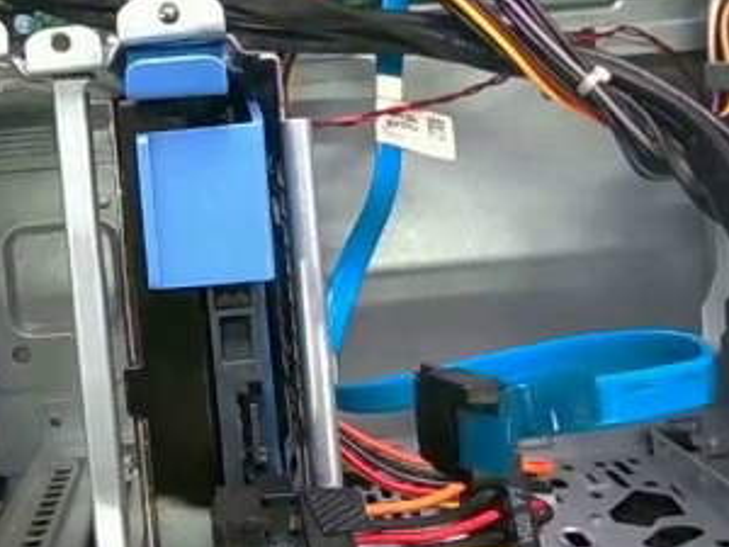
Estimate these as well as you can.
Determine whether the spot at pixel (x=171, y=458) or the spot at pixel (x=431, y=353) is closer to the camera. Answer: the spot at pixel (x=171, y=458)
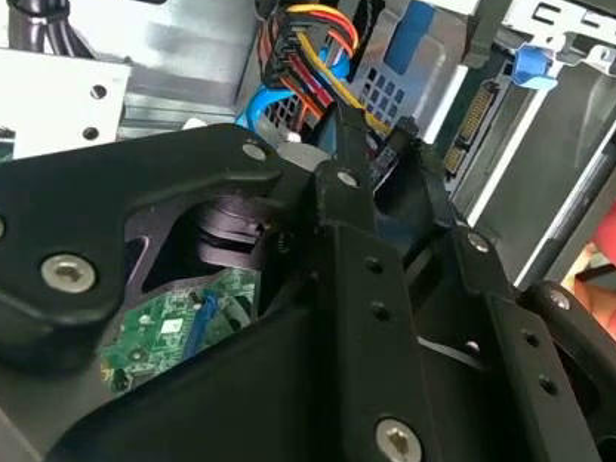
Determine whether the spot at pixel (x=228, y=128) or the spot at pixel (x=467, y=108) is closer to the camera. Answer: the spot at pixel (x=228, y=128)
